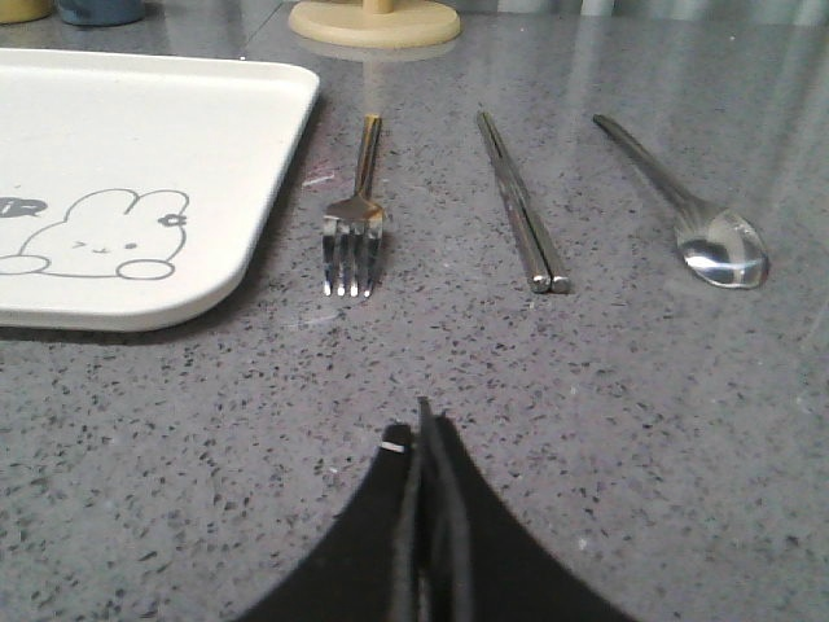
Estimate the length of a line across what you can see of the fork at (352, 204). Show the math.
Real span ≈ 2.1 cm
Endpoints: (334, 202), (383, 210)
Apparent span = √((383 − 334)² + (210 − 202)²) = 50 px
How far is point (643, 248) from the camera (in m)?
0.271
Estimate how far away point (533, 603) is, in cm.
6.3
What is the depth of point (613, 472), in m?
0.173
